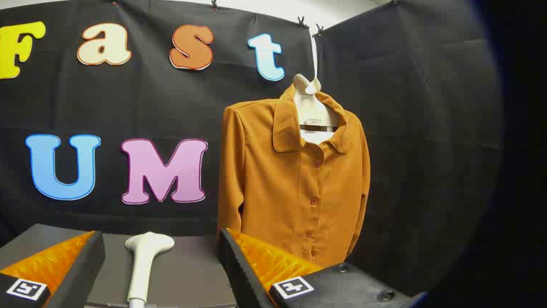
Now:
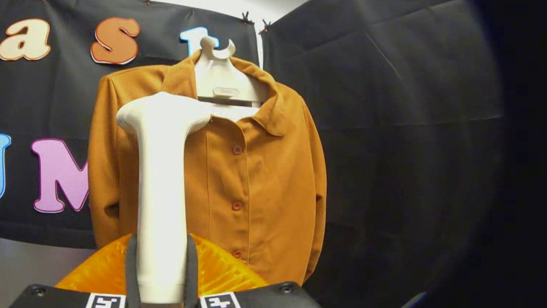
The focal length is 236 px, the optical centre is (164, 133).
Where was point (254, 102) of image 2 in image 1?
[328, 127]
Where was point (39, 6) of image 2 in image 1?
[112, 9]
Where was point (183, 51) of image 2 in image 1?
[252, 58]
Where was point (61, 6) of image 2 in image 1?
[134, 11]
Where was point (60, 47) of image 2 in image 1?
[140, 53]
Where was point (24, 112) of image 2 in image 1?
[111, 114]
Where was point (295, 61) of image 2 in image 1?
[347, 69]
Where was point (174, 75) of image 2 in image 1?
[282, 111]
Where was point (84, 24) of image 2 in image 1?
[159, 29]
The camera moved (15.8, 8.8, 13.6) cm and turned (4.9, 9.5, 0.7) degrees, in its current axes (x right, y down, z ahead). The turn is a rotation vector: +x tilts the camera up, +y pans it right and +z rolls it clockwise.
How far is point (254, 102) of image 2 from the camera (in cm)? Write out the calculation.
Match in image 1: (328, 127)
Lens distortion: too large to triangulate
Depth: about 39.7 cm
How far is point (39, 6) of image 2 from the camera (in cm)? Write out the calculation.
Match in image 1: (112, 9)
Lens distortion: too large to triangulate
Depth: about 84.3 cm
